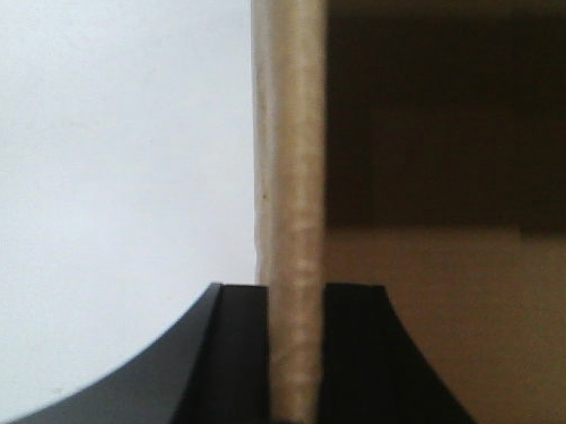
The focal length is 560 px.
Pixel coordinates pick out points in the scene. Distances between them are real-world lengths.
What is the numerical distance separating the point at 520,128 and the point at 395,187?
0.086 metres

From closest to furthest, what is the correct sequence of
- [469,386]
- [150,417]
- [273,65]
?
[150,417], [273,65], [469,386]

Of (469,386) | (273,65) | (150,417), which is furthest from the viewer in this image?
(469,386)

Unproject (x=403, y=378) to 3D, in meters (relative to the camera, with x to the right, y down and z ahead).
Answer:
(0.019, 0.026, 0.089)

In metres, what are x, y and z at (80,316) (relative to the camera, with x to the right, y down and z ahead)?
(-0.116, 0.060, 0.324)

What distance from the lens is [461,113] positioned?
332mm

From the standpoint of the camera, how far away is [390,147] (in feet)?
1.067

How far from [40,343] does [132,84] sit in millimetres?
165

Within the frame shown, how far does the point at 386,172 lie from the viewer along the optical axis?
1.059ft

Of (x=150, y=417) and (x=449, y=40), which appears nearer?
(x=150, y=417)

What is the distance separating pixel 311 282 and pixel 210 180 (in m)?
0.264

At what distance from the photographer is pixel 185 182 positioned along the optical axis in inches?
13.54

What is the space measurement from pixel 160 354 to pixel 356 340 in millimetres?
33

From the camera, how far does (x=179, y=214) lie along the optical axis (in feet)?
1.110

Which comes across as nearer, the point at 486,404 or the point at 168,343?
the point at 168,343

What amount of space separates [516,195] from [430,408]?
0.277m

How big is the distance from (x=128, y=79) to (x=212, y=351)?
0.296 m

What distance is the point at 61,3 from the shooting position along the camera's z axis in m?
0.359

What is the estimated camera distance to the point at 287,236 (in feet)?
0.286

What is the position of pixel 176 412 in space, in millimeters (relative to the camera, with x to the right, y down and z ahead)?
(-13, 25, 71)

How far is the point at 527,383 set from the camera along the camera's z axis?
1.032 feet

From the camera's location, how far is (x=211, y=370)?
9.0cm

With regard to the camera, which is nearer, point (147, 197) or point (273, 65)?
point (273, 65)
